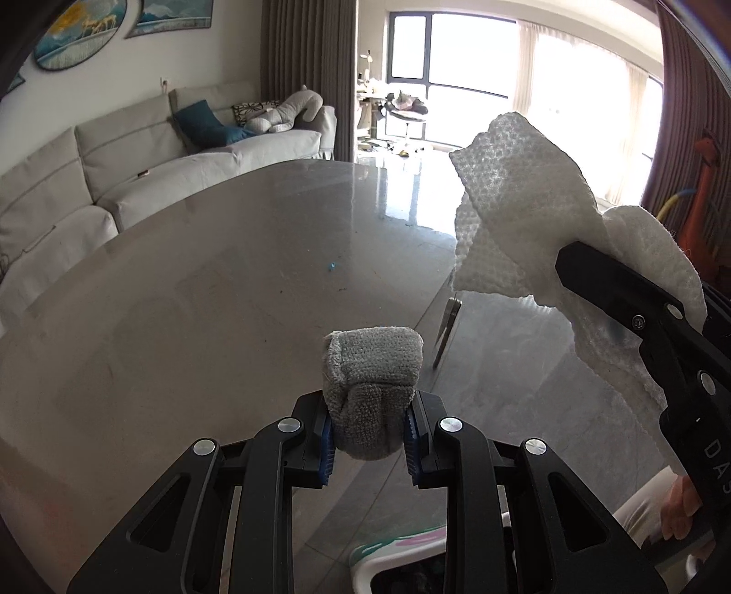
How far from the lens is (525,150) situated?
98mm

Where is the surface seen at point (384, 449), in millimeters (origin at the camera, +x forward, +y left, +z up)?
(89, -6, -50)

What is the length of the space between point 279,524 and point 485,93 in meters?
4.148

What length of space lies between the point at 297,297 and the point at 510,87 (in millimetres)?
3892

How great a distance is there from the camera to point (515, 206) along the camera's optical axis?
0.099 meters

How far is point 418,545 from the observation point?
0.402 ft

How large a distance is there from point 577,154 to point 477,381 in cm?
390.0

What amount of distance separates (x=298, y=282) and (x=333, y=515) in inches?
9.65

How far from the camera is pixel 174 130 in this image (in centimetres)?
124.7

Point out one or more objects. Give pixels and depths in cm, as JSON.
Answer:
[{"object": "table", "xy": [183, 297], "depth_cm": 29.1}, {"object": "rolled grey cloth", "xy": [373, 389], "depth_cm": 8.4}]

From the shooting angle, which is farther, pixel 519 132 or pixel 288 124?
pixel 288 124

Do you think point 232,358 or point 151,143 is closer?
point 232,358

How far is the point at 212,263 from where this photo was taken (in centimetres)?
34.5

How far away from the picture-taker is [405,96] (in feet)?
8.984

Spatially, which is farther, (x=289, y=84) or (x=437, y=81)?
(x=437, y=81)

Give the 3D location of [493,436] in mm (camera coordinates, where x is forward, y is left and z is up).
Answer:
(181, -96, -99)

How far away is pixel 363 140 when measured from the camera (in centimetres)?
319.3

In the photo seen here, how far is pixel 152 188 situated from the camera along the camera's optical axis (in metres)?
0.885
